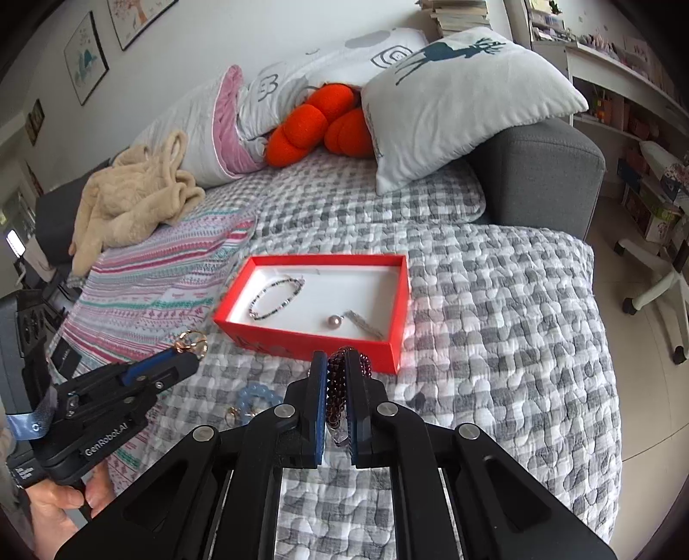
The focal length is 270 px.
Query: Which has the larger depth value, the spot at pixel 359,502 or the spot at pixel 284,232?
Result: spot at pixel 284,232
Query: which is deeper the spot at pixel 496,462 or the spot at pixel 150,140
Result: spot at pixel 150,140
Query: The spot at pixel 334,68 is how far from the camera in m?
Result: 0.564
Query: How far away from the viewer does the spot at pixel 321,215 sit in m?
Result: 0.457
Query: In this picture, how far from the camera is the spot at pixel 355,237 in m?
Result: 0.366
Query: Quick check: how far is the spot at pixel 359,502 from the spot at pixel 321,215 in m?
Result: 0.426
